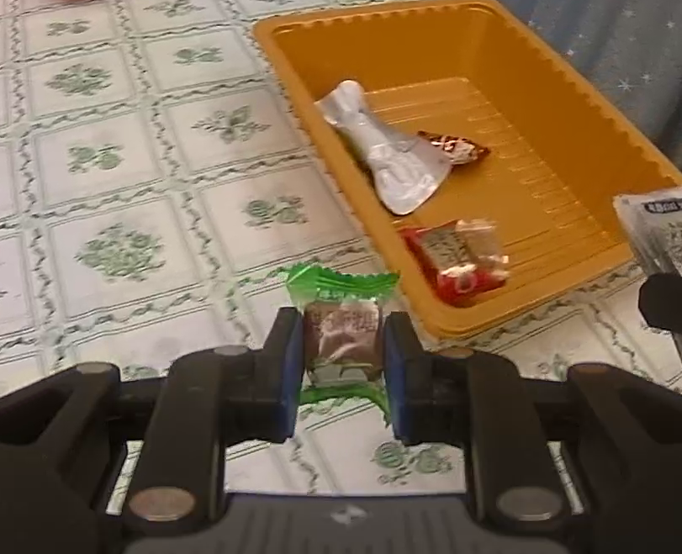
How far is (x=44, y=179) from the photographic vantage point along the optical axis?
15.08 inches

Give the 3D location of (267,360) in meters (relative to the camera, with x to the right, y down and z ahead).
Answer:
(-0.013, 0.015, 0.111)

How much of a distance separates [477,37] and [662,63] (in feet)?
2.720

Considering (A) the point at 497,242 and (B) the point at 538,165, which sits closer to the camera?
(A) the point at 497,242

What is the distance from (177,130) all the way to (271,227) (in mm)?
110

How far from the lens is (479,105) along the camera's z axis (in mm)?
486

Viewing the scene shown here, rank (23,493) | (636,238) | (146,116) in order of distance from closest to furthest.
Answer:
(23,493) < (636,238) < (146,116)

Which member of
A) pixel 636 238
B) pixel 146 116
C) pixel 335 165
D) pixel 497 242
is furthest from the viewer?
pixel 146 116

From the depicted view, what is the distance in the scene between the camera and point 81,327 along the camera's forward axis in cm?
32.6

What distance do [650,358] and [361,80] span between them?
29.4 cm

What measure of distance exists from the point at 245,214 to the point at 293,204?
3.2cm

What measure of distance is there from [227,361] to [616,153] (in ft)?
1.211

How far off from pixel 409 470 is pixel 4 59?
439 mm

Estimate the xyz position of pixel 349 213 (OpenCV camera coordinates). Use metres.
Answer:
(0.005, -0.041, 0.399)

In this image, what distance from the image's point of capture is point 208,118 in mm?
436

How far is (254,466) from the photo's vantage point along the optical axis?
0.295 m

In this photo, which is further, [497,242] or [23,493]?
[497,242]

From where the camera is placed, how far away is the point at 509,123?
0.475m

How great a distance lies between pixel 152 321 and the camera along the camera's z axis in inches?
13.18

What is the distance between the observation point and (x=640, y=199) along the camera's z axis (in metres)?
0.211

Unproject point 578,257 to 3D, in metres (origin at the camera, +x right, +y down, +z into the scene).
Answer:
(0.157, -0.009, 0.399)

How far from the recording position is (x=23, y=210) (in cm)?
36.5

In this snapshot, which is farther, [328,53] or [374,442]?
[328,53]
